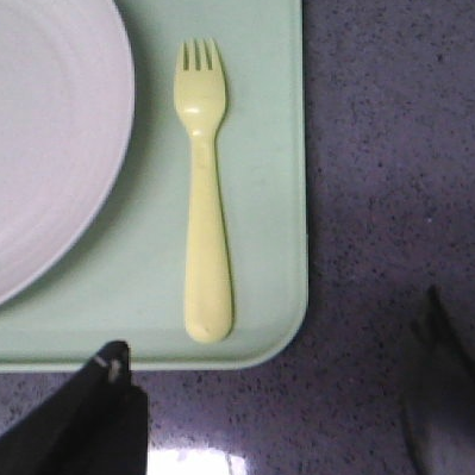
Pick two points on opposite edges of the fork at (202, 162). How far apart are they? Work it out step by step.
Physical span ≈ 15.6 cm
Edge pixels: (198, 40), (208, 341)
Span in the image = √((208 − 198)² + (341 − 40)²) = 301 px
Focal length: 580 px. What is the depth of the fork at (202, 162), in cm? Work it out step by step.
Distance from the camera = focal length × physical span ÷ span in the image = 580 × 15.6 ÷ 301 = 30.1 cm
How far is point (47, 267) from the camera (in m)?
0.255
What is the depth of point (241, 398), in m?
0.270
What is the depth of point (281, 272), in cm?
28.1
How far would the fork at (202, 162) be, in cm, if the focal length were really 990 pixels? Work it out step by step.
Distance from the camera = focal length × physical span ÷ span in the image = 990 × 15.6 ÷ 301 = 51.3 cm
